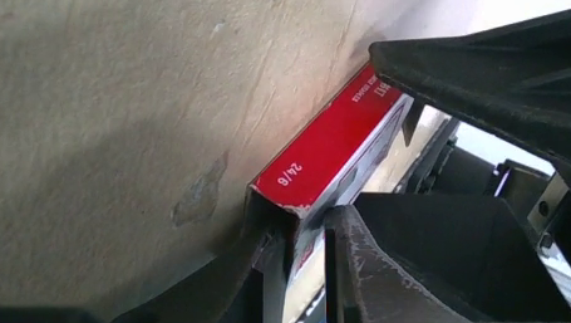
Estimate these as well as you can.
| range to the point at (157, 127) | 8 cm. |
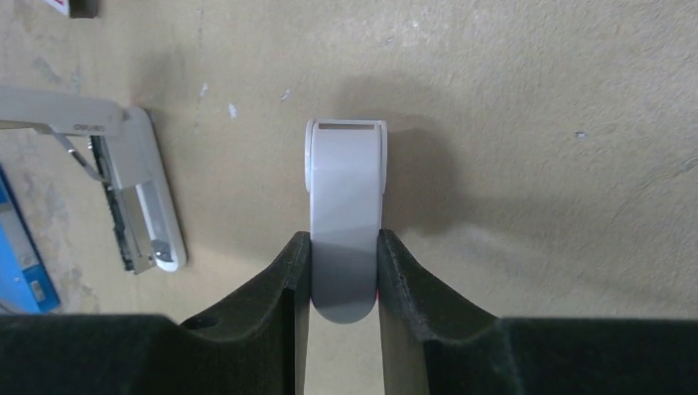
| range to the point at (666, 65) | 11 cm. |
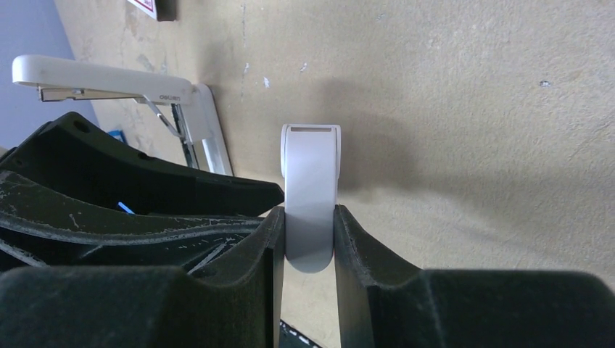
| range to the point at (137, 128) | 41 cm. |
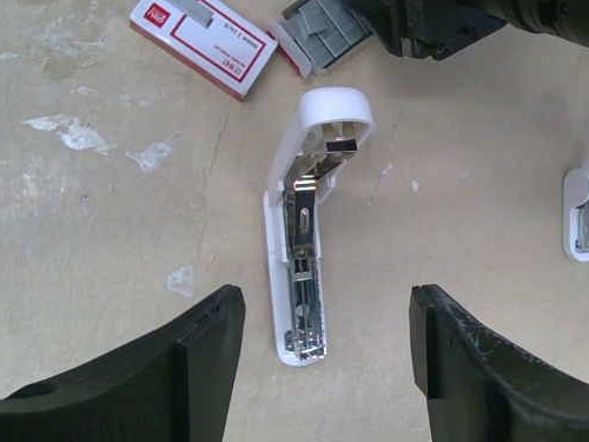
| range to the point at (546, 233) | 34 cm. |
